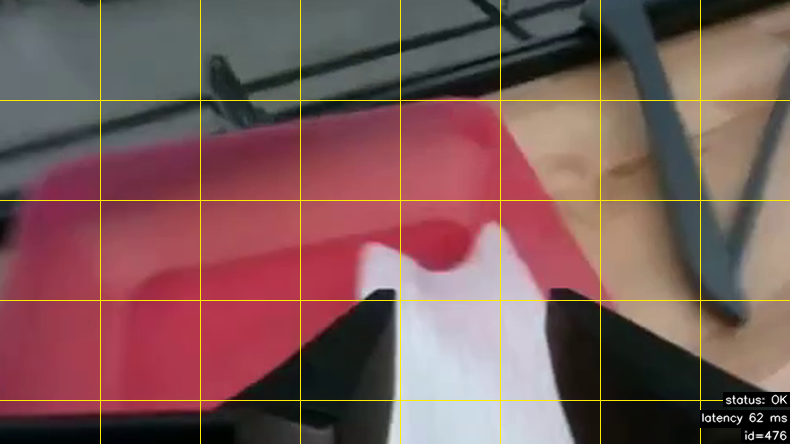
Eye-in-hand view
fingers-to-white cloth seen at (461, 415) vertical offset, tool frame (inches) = down 3.6
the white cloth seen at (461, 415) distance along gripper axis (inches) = 3.1
